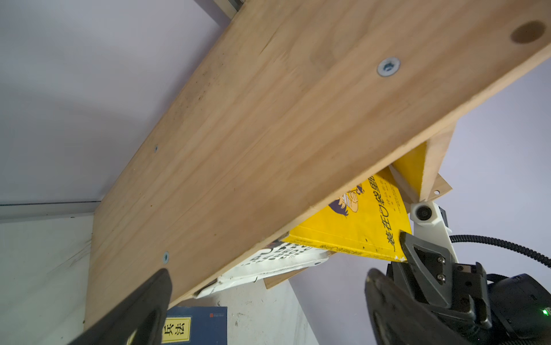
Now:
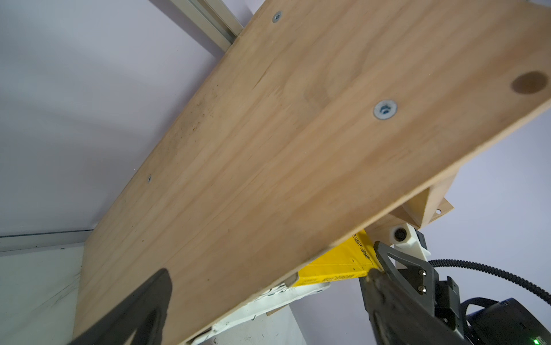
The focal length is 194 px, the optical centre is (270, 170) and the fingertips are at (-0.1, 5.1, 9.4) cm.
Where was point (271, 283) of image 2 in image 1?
[274, 232]
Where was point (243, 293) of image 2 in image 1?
[247, 243]
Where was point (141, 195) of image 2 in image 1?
[151, 166]
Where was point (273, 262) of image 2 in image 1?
[276, 214]
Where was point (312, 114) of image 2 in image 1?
[317, 76]
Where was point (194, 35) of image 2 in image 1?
[199, 2]
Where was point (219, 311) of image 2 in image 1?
[226, 260]
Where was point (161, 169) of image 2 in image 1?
[168, 138]
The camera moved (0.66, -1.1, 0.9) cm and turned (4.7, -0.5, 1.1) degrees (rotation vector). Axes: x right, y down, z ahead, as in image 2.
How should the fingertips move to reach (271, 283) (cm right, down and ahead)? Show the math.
Same point in image 1: (274, 232)
Lens distortion: small, but non-square pixels can throw off triangulation
Depth by eye ≈ 11.7 cm
Right of the camera ≈ 0.1 cm
Down from the camera ≈ 6.4 cm
From the fingertips = (right, down, depth) - fingertips = (0.1, 6.4, 11.7) - (-0.1, 5.1, 9.4) = (0.2, 1.3, 2.3) cm
Is that point where the fingertips would close? no
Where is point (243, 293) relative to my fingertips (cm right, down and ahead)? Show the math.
Same point in image 1: (247, 243)
Lens distortion: small, but non-square pixels can throw off triangulation
Depth by eye ≈ 12.7 cm
Right of the camera ≈ -1.8 cm
Down from the camera ≈ 7.6 cm
From the fingertips = (right, down, depth) - fingertips = (-1.8, 7.6, 12.7) - (-0.1, 5.1, 9.4) = (-1.7, 2.5, 3.3) cm
Is that point where the fingertips would close? no
